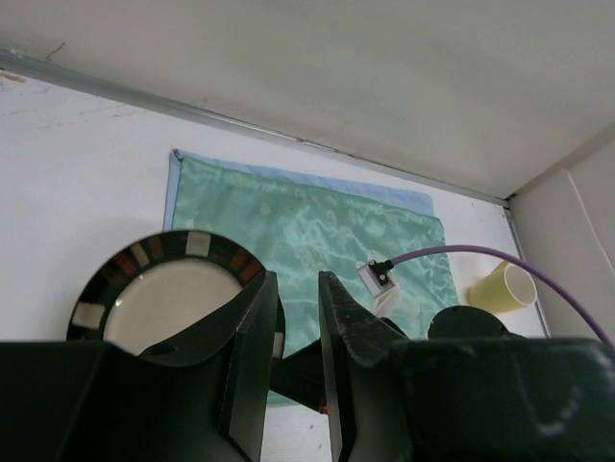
the spot at (507, 233) camera depth	0.915 metres.
the spot at (531, 26) camera depth	0.578 metres.
the spot at (570, 37) camera depth	0.598 metres.
the spot at (250, 320) camera depth	0.094 metres.
the spot at (94, 290) camera depth	0.403 metres.
the spot at (312, 52) camera depth	0.599 metres.
